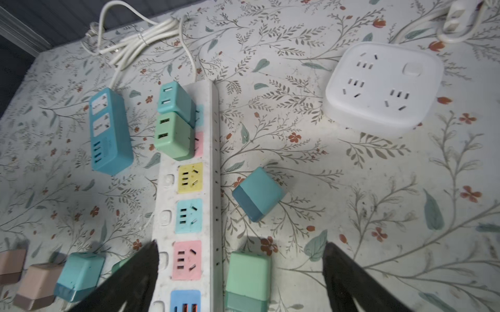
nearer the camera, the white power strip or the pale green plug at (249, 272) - the pale green plug
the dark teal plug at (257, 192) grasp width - 4 centimetres
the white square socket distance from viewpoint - 19 centimetres
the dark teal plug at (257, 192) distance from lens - 19 centimetres
